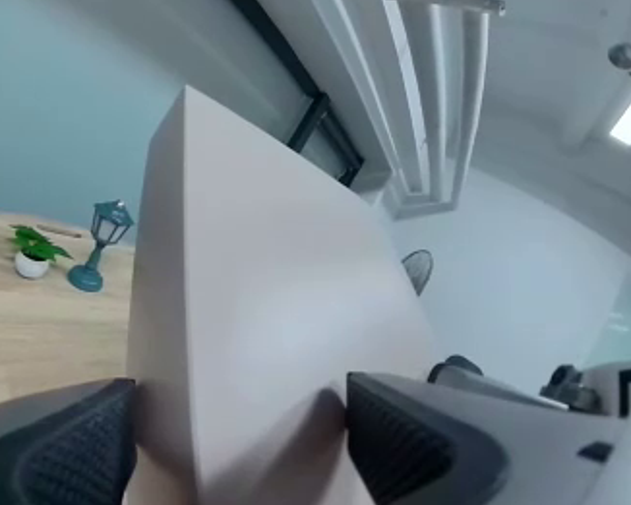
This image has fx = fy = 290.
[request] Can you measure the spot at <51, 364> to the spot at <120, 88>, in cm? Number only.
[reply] 93.6
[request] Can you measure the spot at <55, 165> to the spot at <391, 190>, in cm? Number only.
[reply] 237.9
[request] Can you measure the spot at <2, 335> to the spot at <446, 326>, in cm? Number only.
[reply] 308.8
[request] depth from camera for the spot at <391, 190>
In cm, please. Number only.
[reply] 251.6
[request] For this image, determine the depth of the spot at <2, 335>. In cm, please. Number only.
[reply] 23.8
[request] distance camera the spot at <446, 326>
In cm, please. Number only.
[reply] 278.7
